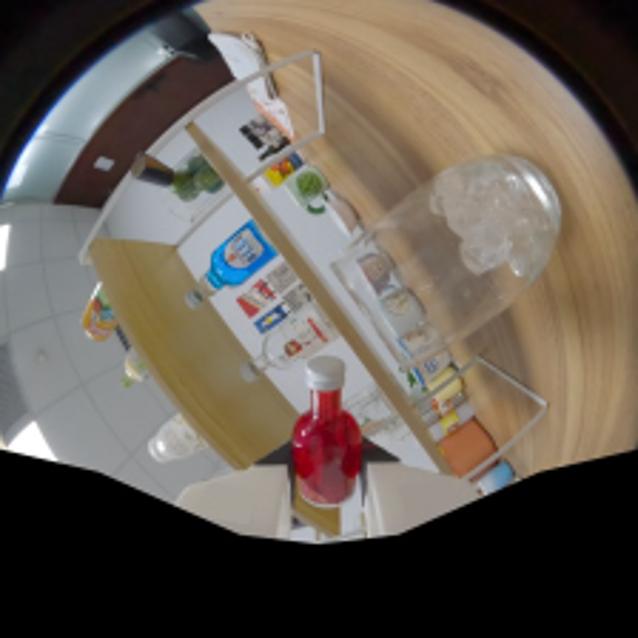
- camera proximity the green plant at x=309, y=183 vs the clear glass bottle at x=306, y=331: The clear glass bottle.
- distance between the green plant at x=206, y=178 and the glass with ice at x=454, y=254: 19.7 cm.
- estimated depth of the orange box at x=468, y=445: 57.8 cm.
